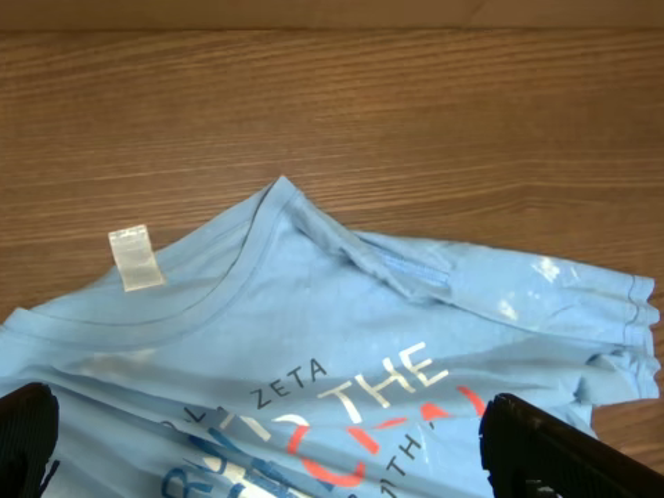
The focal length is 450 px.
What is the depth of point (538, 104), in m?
0.407
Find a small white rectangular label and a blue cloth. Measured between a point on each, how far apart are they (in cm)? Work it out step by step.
Small white rectangular label: pixel (130, 242), depth ≈ 32.0 cm
Blue cloth: pixel (291, 375), depth ≈ 31.9 cm
Difference in the image plane ≈ 14.8 cm
Depth difference = 32.0 - 31.9 = 0.1 cm
Straight-line distance = √(difference in the image plane² + depth difference²) = √(14.8² + 0.1²) = 14.8 cm
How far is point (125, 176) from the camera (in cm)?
33.0
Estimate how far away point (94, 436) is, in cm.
29.1
